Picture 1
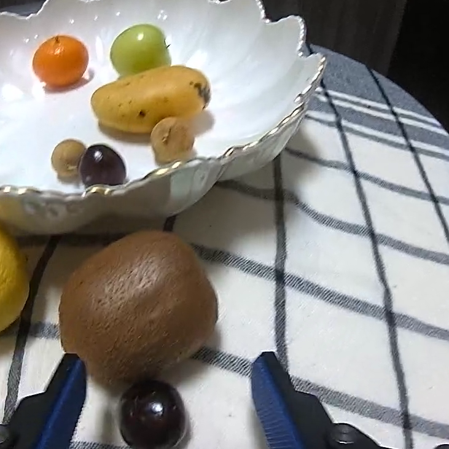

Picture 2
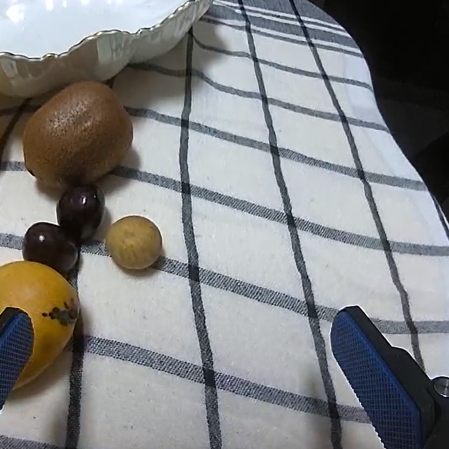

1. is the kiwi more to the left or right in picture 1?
left
